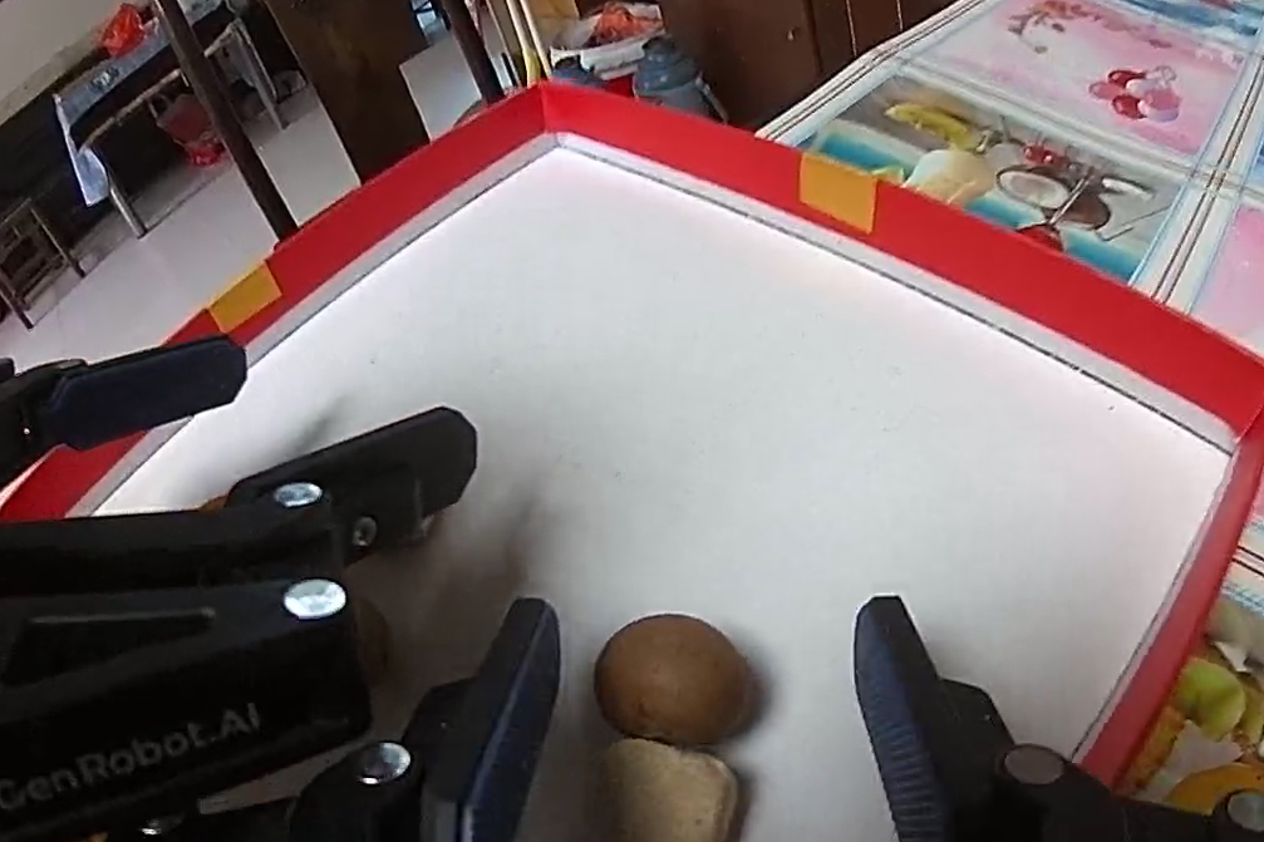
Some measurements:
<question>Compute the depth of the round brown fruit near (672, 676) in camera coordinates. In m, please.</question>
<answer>0.118m</answer>
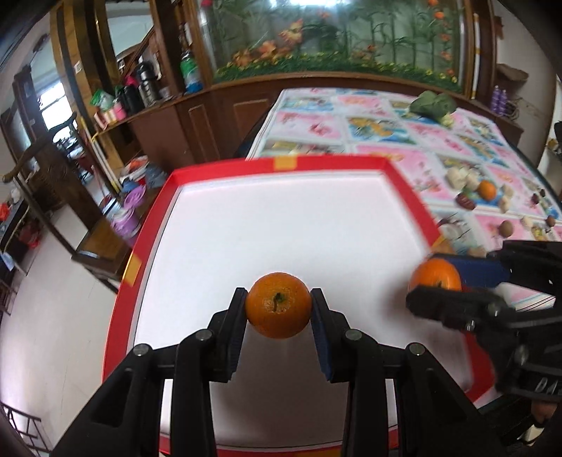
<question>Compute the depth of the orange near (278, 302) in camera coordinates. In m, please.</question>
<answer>0.097m</answer>
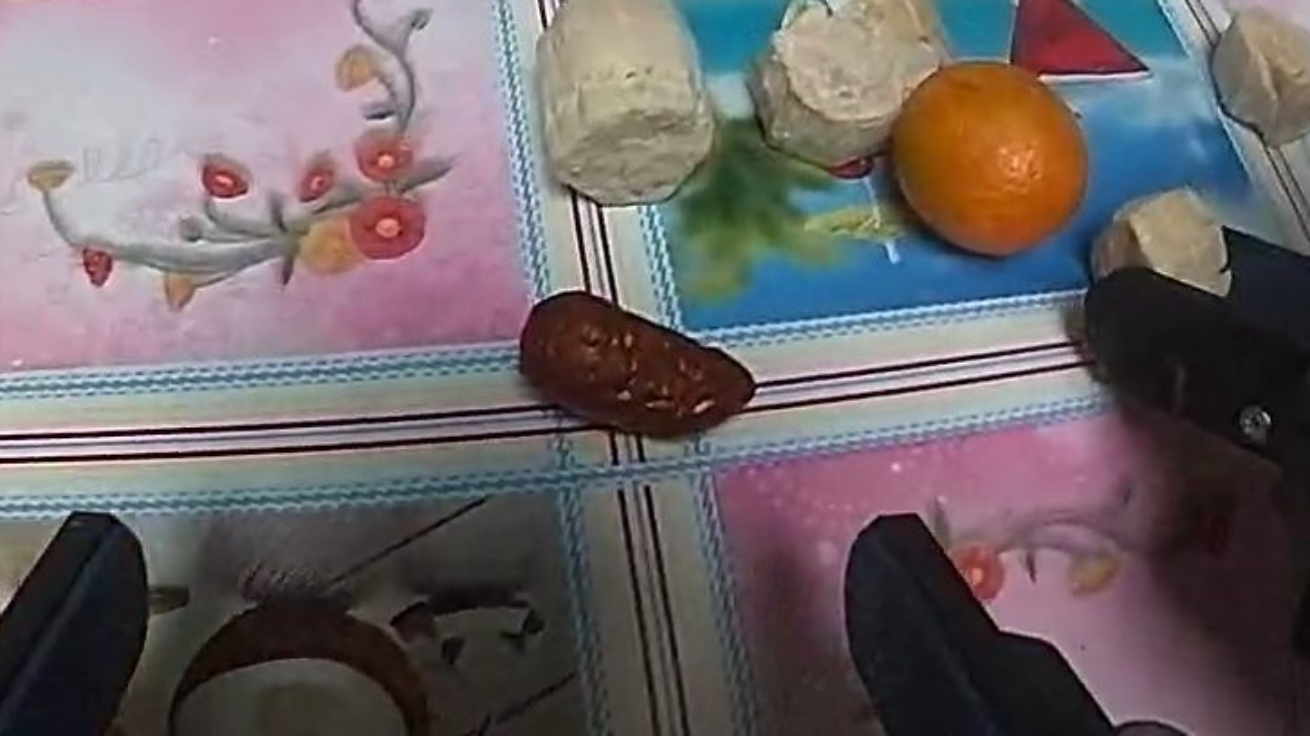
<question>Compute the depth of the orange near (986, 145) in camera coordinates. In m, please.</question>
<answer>0.153m</answer>
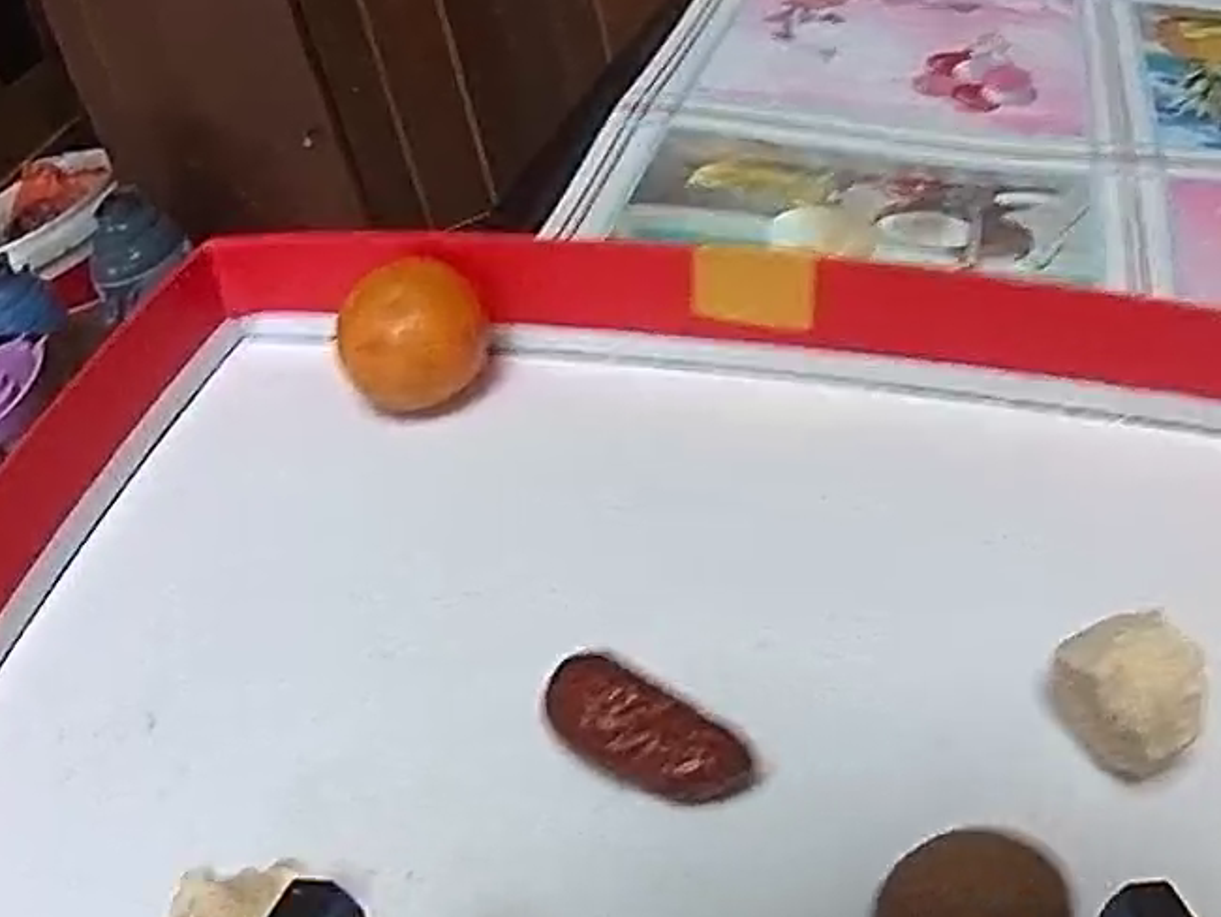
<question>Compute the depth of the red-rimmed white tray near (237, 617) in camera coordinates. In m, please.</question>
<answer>0.201m</answer>
